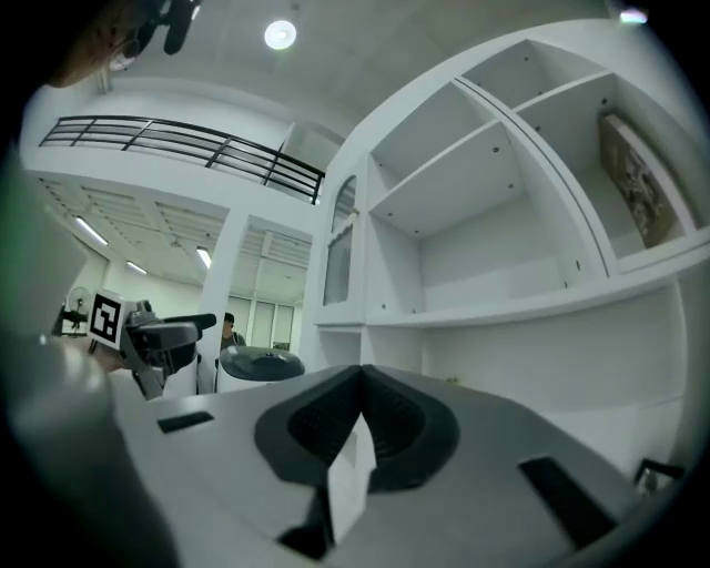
* **the point at (414, 321) camera range (mm):** 270
* **the point at (314, 171) camera depth (mm):** 2438
* **depth of the point at (259, 144) (mm):** 1881
* **the point at (398, 170) depth (from camera) (mm):** 635
* **lens-to-point at (233, 356) distance (mm):** 754
* **the point at (494, 223) distance from viewpoint (mm):** 382
